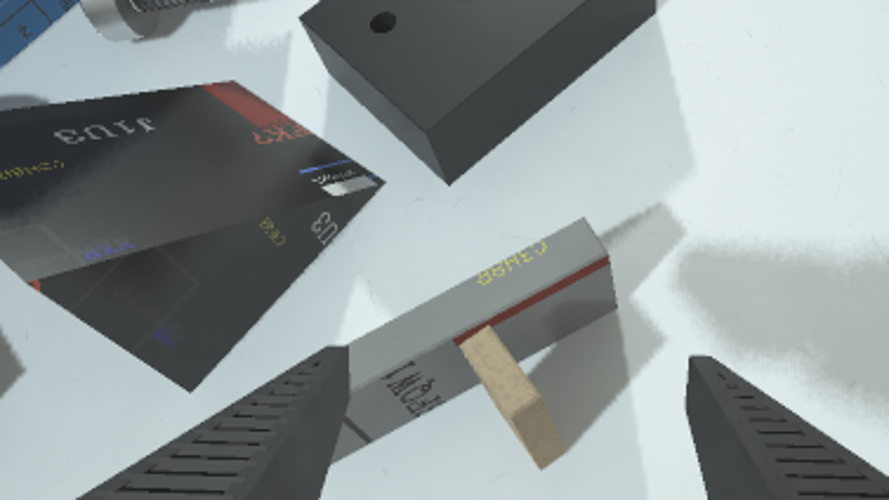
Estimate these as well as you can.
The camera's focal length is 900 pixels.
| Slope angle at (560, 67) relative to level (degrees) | 90° |
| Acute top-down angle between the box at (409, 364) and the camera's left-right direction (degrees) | 25° |
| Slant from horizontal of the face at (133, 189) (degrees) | 41° |
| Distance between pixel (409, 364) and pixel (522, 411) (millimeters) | 41 mm |
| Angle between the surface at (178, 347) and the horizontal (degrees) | 90° |
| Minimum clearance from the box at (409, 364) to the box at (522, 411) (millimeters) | 8 mm |
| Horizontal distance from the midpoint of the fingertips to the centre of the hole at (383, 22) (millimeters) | 168 mm |
